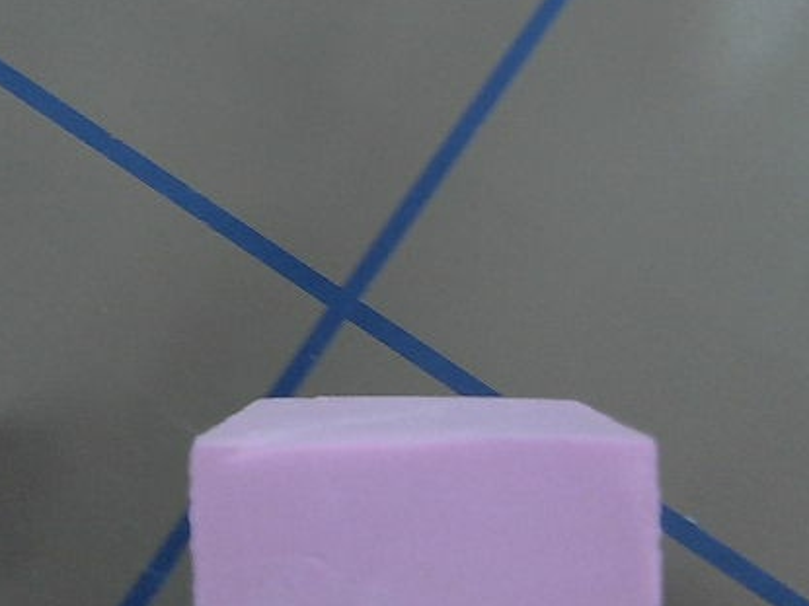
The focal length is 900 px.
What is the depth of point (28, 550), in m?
0.379
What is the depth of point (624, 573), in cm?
11.1
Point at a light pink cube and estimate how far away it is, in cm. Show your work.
Position in the image: (359, 517)
Opposite edges: (192, 520), (657, 520)
Span in pixels = 657 - 192 = 465 px
Actual span: about 5.7 cm
Distance = focal length * actual span / span in pixels = 900 * 5.7 / 465 = 11.0 cm
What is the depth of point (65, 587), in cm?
37.6
